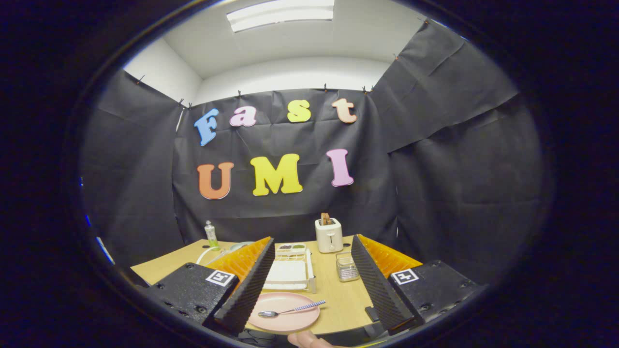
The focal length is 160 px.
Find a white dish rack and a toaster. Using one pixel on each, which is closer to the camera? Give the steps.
White dish rack: pixel (290, 273), depth ~ 47.5 cm
Toaster: pixel (329, 235), depth ~ 68.9 cm
Comparison: 47.5 < 68.9
Answer: white dish rack
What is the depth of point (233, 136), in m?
1.038
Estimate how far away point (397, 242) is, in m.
1.012
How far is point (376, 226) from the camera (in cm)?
104.4
